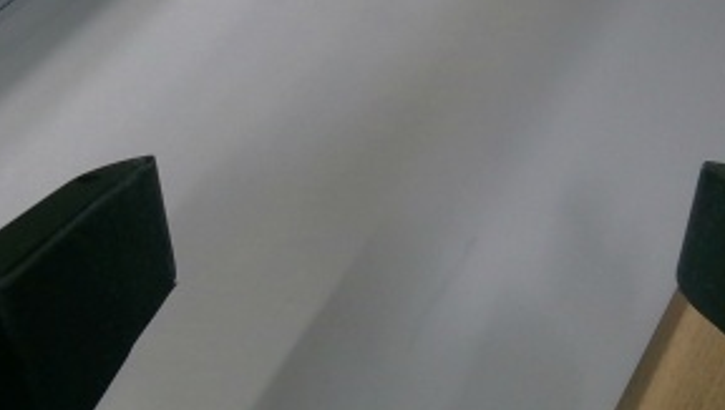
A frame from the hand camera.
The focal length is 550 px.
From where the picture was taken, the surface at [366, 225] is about 5.7 in away.
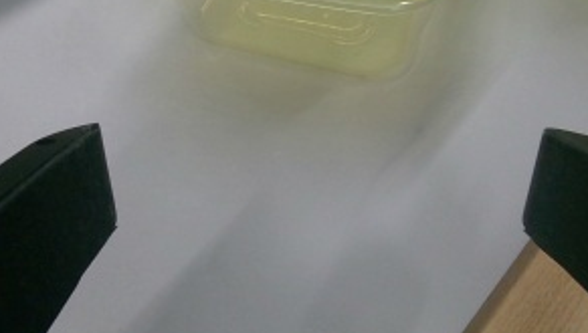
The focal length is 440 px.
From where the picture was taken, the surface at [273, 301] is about 4.7 in away.
